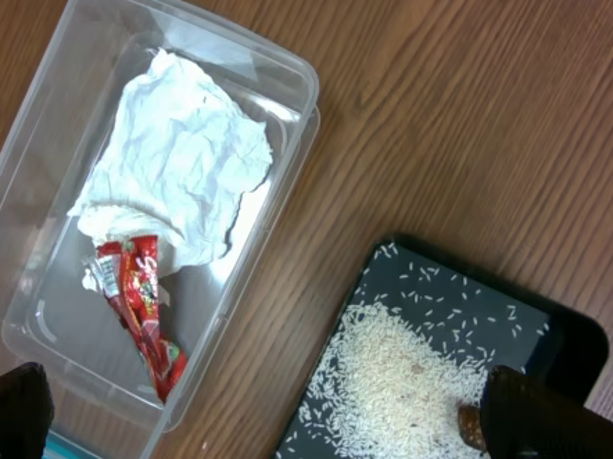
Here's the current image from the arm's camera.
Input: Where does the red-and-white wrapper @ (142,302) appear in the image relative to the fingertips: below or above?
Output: In the image, the red-and-white wrapper @ (142,302) is above the fingertips.
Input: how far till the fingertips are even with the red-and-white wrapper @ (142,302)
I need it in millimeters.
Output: 224 millimeters forward.
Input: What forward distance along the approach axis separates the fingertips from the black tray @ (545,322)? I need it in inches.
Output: Around 8.9 inches to go.
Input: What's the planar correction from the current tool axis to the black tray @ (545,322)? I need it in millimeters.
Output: To line the gripper up with the black tray @ (545,322) in its own frame, it should move 226 millimeters to the right and 151 millimeters down.
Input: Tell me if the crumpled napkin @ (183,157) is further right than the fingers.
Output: no
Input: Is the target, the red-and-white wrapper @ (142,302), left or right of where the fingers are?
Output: Should be left.
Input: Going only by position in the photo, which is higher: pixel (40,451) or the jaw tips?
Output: The jaw tips are higher in the photo.
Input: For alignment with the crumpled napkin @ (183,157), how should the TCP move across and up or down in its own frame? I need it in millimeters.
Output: To center the crumpled napkin @ (183,157) on the tool axis, the gripper moves 69 millimeters to the left and 34 millimeters down.
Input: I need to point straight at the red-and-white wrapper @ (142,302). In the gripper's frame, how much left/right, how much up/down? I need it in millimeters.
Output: It's 97 millimeters to the left and 133 millimeters down in the gripper's frame.
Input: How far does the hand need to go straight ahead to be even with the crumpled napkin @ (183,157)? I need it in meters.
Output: About 0.292 meters.
